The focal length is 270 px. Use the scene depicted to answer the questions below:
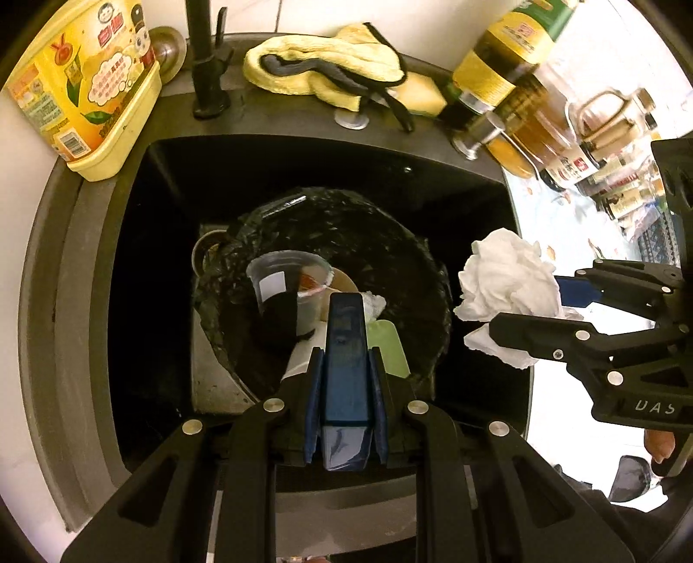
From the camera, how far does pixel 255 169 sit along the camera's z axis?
0.25m

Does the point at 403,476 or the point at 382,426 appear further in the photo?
the point at 403,476

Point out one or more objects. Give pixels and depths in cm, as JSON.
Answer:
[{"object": "black-lined bin", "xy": [390, 243], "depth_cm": 30.5}, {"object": "sink", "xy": [130, 269], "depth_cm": 17.9}, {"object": "yellow cloth", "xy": [321, 69], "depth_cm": 19.4}]

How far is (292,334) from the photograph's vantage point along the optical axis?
32.2 centimetres

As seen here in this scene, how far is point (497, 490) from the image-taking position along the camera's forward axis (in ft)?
0.14

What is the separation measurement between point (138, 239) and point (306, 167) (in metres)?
0.18

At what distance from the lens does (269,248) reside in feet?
1.02

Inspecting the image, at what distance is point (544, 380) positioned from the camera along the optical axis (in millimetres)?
241

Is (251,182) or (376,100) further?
(251,182)

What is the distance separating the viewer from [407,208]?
345 mm

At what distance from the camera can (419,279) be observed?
0.30 meters

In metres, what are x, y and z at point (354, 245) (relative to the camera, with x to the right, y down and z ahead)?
(0.008, -0.057, 0.344)

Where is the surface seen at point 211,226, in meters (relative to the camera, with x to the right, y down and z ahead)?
(-0.202, -0.093, 0.353)

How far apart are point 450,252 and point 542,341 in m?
0.31

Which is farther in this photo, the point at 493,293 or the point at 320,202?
the point at 320,202

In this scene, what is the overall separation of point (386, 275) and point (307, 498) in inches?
10.66

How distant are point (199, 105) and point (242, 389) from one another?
10.80 inches

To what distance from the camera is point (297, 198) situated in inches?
9.84
